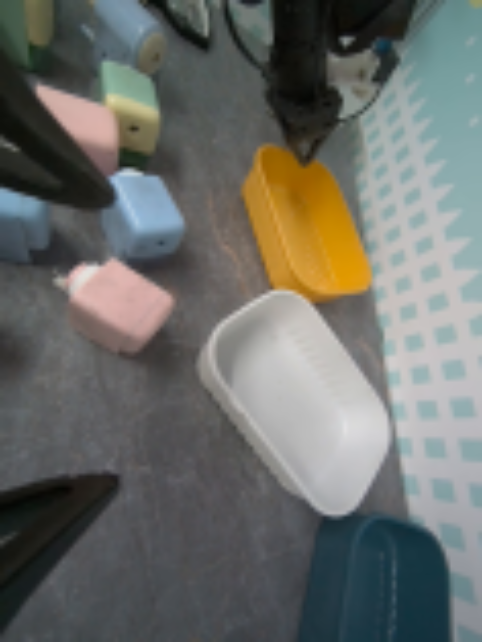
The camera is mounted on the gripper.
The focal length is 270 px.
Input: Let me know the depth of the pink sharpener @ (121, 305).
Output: 225 mm.
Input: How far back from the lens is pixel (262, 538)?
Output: 285 mm.
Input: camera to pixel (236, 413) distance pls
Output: 267 mm.
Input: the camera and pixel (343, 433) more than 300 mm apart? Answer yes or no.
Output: Yes.
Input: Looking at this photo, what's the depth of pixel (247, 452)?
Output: 310 mm.
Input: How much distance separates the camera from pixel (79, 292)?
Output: 216 mm.
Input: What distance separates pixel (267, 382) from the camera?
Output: 355 mm.
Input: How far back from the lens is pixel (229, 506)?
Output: 281 mm.
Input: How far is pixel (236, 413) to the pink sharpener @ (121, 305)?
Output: 144 mm.
